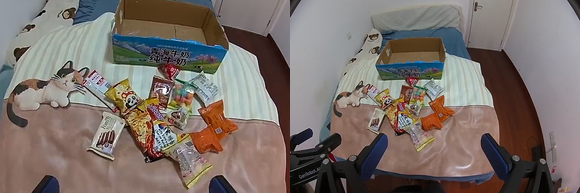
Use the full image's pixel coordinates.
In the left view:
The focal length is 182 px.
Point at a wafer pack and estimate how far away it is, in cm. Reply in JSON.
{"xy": [106, 136], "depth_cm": 46.9}
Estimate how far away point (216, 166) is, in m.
0.439
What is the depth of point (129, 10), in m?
0.586
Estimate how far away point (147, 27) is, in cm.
60.4
